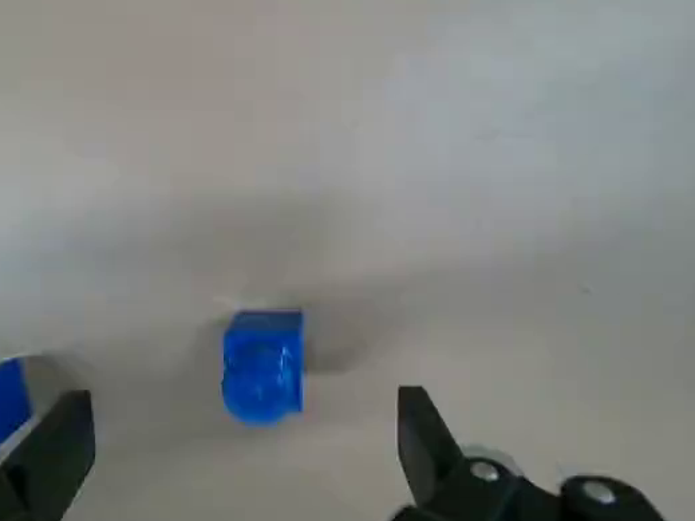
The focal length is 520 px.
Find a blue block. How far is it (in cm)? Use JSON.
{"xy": [264, 340], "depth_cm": 21.8}
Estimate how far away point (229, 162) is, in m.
0.249
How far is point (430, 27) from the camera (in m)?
0.239
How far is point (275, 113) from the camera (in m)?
0.246
